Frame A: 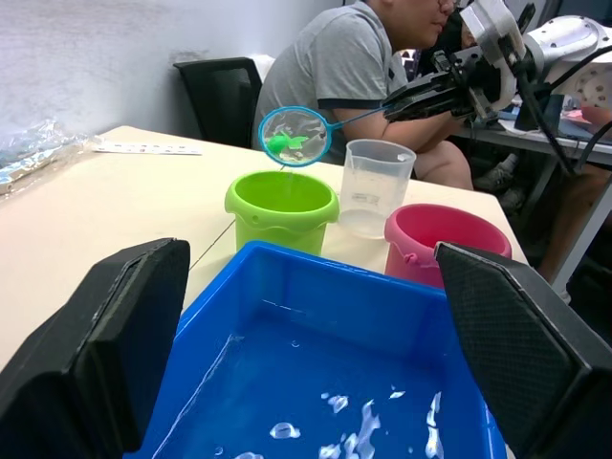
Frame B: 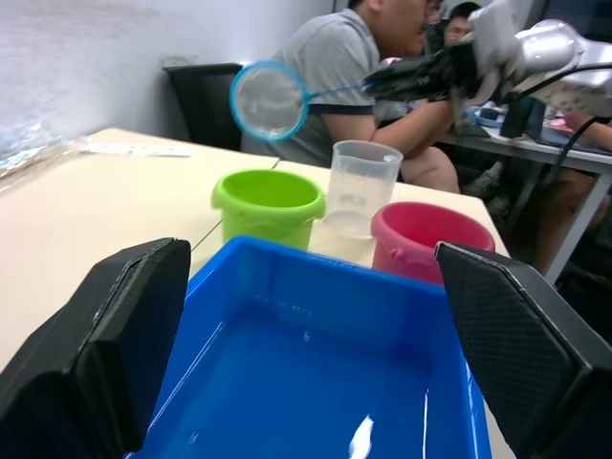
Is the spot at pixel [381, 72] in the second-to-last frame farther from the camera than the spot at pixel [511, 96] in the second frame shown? Yep
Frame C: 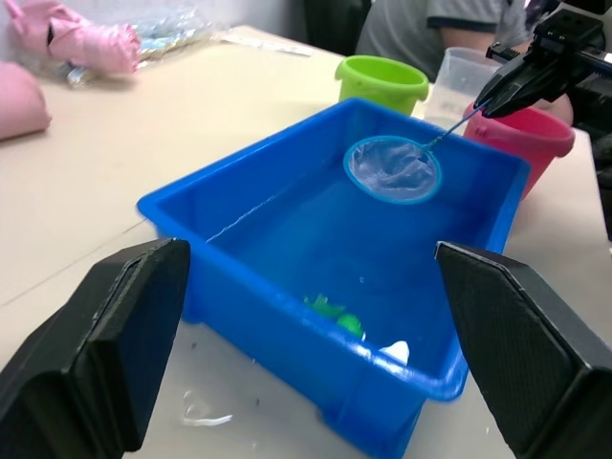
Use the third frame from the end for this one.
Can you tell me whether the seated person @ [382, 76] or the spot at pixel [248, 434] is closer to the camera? The spot at pixel [248, 434]
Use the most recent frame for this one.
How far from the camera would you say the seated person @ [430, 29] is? About 91.1 centimetres
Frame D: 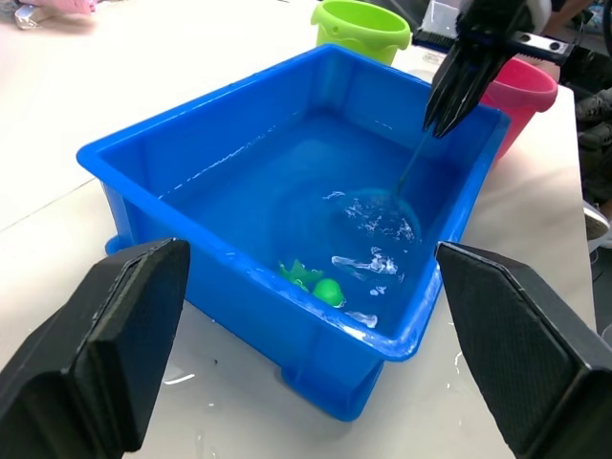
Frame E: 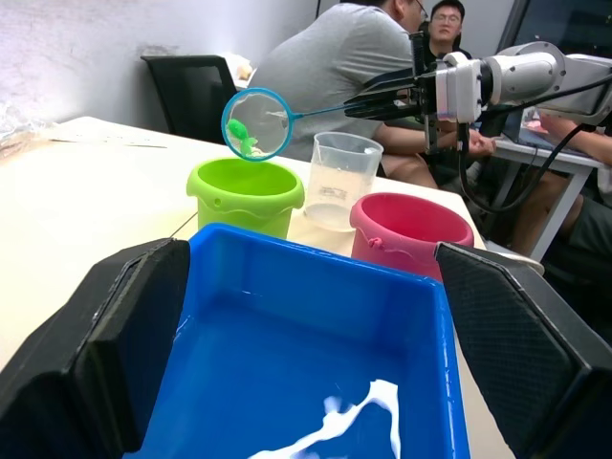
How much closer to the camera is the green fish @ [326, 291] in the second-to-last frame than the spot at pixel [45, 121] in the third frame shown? 18.3 centimetres
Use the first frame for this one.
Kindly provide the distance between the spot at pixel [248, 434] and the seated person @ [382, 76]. About 84.2 centimetres
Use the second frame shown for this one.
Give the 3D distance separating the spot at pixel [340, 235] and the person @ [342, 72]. About 51.7 centimetres
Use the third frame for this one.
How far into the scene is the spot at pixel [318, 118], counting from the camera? About 34.9 centimetres
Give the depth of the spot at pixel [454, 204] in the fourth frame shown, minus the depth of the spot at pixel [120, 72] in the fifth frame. -73.2 centimetres
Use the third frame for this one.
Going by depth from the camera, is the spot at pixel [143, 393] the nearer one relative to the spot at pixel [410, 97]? Yep
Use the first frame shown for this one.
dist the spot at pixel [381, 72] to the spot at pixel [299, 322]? About 74.8 centimetres
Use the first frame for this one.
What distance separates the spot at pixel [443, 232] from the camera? About 39.9 centimetres
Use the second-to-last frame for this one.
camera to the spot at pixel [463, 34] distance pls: About 25.1 centimetres
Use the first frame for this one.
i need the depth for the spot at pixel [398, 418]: About 26.4 centimetres
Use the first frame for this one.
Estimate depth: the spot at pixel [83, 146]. About 67.4 centimetres
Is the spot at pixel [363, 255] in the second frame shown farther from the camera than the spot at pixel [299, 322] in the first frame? Yep
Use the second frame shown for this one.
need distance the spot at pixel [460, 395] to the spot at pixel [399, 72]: About 29.8 centimetres
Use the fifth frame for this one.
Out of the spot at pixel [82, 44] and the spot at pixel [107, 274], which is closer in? The spot at pixel [107, 274]
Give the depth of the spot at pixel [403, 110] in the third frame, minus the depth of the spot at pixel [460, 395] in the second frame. 23.4 centimetres
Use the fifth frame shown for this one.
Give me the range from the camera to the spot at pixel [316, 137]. About 52.7 centimetres
